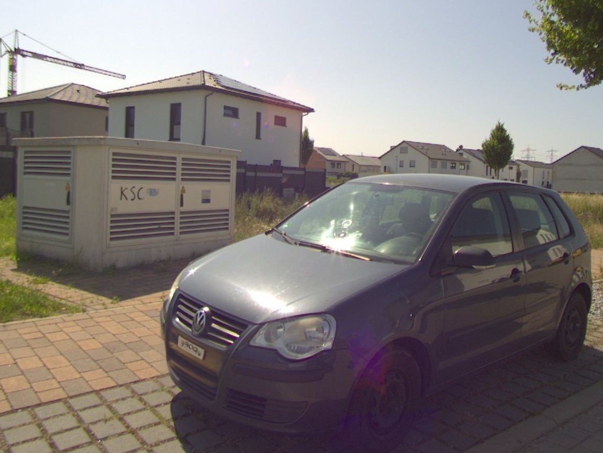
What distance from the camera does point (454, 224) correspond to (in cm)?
339

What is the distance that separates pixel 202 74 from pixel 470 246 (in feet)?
102

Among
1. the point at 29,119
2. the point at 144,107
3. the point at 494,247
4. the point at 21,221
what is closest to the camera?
the point at 494,247

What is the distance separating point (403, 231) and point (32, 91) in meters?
45.9

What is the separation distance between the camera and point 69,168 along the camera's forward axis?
23.7 ft

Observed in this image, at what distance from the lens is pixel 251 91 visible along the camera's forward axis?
34028 millimetres

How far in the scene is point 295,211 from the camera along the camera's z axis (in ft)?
14.0

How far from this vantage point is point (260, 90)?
36090 mm

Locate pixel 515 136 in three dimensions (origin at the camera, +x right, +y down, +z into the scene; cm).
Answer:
(1574, -637, 3937)

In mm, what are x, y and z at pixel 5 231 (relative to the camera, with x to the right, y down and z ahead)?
(-5265, 84, 9296)

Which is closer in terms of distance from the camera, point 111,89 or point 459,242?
point 459,242

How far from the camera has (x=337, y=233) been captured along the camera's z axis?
4.67 metres

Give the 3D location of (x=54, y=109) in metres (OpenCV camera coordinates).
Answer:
(-18.06, -8.20, 37.74)

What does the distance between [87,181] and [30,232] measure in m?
1.53

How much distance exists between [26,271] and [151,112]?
27740 millimetres

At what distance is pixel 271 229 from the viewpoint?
13.6 feet

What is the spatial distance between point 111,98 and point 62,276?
3125 centimetres

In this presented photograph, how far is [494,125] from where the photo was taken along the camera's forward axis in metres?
39.6

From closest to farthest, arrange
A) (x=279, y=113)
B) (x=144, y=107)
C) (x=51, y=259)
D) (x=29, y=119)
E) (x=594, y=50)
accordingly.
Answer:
(x=594, y=50) → (x=51, y=259) → (x=144, y=107) → (x=279, y=113) → (x=29, y=119)

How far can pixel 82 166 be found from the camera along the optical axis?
7057 mm

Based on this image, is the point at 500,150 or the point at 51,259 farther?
the point at 500,150

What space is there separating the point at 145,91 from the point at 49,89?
555 inches

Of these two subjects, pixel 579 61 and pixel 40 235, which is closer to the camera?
pixel 579 61
